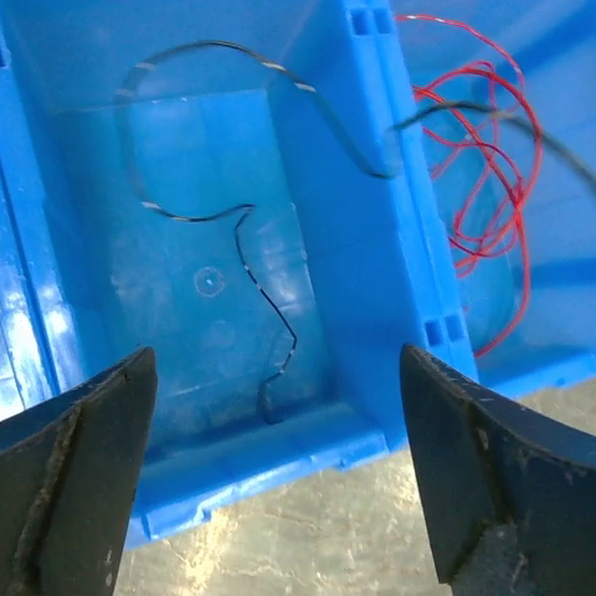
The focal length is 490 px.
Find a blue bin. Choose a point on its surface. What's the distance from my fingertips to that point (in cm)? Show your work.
Where the fingertips would meet: pixel (275, 363), depth ≈ 14.9 cm
Blue bin: pixel (354, 261), depth ≈ 24.7 cm
Ahead = object depth − fingertip depth = 24.7 − 14.9 = 9.8 cm
Right of the fingertips ≈ 3.8 cm
Down from the fingertips ≈ -3.9 cm
Total distance = √(ahead² + right² + down²) = √(9.8² + 3.8² + (-3.9)²) = 11.2 cm
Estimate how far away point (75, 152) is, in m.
0.27
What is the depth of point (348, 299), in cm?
26.3
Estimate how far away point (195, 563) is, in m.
0.28
